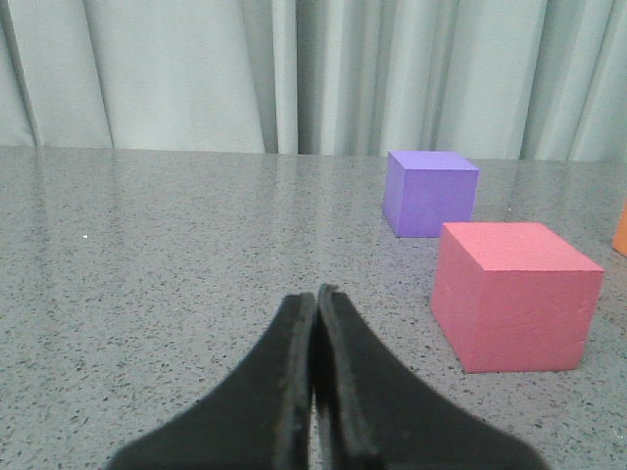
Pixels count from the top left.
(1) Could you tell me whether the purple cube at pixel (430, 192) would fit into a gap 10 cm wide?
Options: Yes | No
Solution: Yes
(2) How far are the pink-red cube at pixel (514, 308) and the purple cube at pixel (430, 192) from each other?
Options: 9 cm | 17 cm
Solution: 17 cm
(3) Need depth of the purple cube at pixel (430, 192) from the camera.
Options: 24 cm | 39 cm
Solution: 39 cm
